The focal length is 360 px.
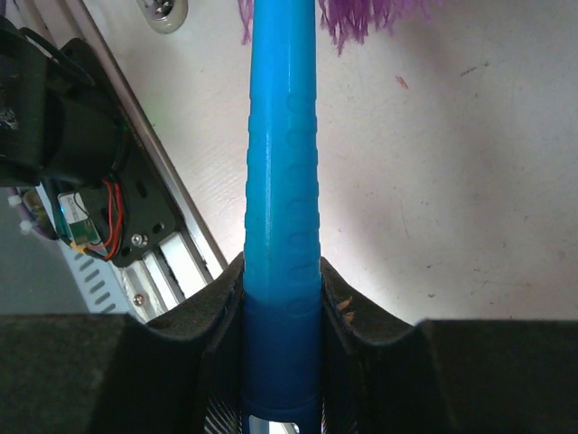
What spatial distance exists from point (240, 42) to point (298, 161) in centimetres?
22.3

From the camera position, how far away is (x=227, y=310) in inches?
3.44

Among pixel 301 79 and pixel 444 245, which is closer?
pixel 301 79

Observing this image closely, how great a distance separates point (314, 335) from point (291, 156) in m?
0.049

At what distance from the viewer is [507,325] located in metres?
0.034

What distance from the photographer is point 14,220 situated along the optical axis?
332mm

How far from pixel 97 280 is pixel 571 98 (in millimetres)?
369

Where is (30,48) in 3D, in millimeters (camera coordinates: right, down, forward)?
(-143, -95, 196)

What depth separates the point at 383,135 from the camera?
9.66 inches

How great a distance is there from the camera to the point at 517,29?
225 mm

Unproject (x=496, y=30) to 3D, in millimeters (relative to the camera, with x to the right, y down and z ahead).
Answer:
(134, -123, 228)

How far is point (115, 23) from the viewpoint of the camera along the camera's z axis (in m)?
0.311

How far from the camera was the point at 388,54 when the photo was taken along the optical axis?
0.246 m

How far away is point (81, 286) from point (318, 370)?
283 mm

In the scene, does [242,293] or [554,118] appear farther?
[554,118]

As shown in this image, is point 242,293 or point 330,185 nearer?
point 242,293

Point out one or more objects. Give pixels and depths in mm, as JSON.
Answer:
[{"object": "handle", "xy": [282, 182], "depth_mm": 94}]

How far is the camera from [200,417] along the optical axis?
6.3cm
